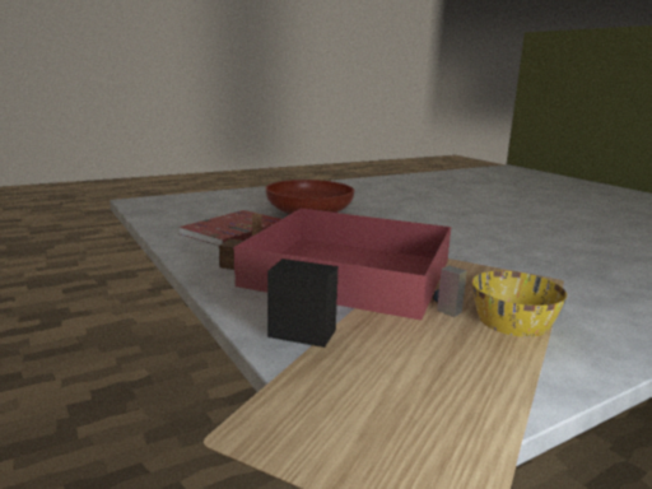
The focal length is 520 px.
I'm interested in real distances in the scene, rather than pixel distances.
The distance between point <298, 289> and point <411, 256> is 41.0 cm.
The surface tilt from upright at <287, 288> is 0°.
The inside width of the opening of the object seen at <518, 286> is 12.6 cm.
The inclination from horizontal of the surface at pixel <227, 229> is 0°.
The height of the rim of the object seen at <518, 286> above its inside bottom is 5.2 cm.
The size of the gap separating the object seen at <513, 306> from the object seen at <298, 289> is 20.1 cm.
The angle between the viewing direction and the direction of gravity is 72°.
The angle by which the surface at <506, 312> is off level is 76°.
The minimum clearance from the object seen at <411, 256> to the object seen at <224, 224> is 9.0 cm.
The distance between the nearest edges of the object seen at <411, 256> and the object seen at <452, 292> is 1.6 cm.
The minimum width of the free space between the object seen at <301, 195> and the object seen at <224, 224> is 3.6 cm.
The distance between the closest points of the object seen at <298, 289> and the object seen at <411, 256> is 8.1 cm.
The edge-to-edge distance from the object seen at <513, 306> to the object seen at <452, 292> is 1.0 cm.
